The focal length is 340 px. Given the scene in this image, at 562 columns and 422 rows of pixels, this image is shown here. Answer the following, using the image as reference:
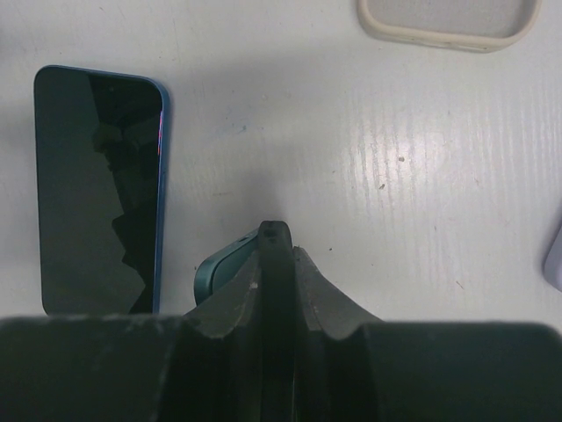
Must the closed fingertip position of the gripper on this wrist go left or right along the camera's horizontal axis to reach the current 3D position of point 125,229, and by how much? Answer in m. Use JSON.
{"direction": "left", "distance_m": 0.084}

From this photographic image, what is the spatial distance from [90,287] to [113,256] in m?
0.026

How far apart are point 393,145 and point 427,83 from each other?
3.2 centimetres

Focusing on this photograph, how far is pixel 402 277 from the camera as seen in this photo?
18.5 cm

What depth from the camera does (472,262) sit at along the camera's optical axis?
0.592 feet

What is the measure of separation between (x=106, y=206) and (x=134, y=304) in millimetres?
58

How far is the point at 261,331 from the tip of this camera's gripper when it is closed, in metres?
0.048

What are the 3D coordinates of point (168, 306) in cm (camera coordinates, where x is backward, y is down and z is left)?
(-20.0, 5.3, 6.7)

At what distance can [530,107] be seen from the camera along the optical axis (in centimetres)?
16.1

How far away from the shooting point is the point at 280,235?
0.461 ft

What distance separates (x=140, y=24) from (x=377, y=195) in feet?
0.476

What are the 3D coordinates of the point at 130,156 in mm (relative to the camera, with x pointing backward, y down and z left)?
(-176, -31, 78)

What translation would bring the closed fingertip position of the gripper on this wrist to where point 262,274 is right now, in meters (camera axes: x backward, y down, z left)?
(0.034, 0.002, 0.005)

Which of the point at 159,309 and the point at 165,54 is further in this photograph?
the point at 159,309

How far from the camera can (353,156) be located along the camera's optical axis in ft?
0.567

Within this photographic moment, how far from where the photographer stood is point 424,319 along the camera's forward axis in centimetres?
18.9

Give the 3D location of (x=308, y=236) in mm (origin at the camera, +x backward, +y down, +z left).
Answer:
(-184, 11, -14)

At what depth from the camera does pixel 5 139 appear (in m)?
0.185

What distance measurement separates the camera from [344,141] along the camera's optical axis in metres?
0.171

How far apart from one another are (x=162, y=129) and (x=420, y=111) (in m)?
0.128

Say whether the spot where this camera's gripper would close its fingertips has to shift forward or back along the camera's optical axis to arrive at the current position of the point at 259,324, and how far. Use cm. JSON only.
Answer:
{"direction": "back", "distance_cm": 5.0}

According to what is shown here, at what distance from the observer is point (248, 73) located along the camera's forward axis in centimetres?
16.8

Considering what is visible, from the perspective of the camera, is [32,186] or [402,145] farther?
[32,186]

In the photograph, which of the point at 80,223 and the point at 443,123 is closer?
the point at 443,123

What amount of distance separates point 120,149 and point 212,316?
0.433ft
